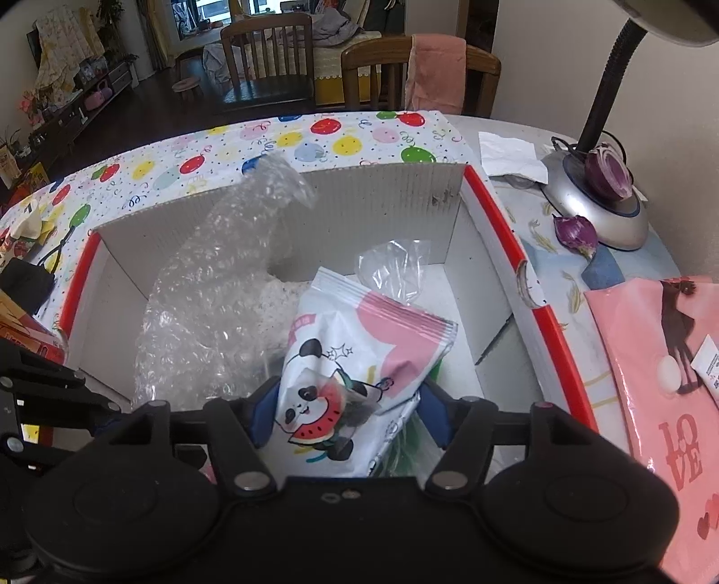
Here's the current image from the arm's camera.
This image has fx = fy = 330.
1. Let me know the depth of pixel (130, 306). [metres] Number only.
0.236
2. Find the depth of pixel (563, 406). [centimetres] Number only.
12.8
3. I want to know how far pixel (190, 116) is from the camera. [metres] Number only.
2.104
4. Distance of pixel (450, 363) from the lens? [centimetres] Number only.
24.5
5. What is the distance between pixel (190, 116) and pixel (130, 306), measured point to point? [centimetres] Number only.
263.4
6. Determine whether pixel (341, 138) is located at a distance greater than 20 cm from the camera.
yes
